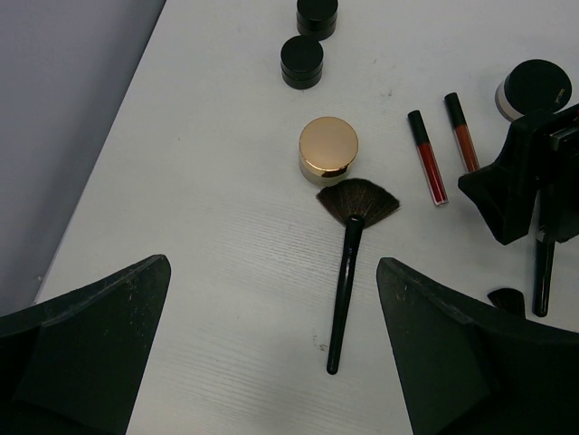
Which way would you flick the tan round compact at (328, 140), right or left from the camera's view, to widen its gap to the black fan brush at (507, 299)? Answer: left
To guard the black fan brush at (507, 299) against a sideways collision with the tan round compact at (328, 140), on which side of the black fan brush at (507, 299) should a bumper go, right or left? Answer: left
